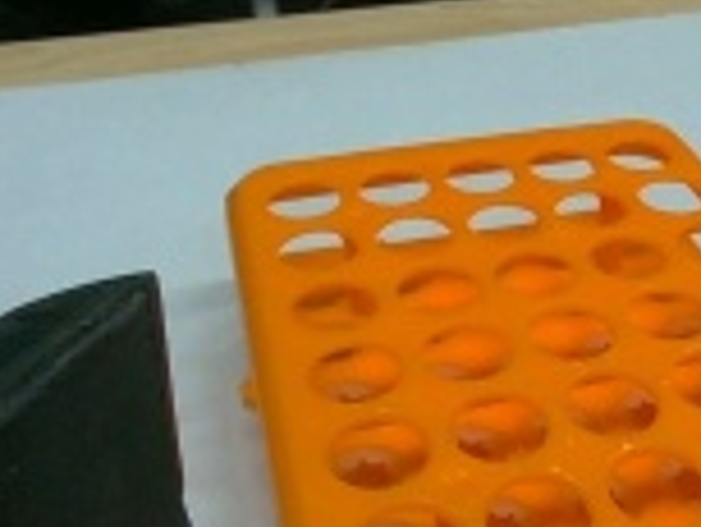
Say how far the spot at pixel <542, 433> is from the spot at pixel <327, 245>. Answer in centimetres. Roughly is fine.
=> 8
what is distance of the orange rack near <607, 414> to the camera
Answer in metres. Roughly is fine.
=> 0.19
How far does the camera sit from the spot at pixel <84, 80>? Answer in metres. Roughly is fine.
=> 0.47
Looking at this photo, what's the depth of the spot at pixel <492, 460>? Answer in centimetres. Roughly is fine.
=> 18
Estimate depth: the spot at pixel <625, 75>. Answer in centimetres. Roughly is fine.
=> 41
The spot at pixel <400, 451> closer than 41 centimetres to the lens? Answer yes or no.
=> Yes.
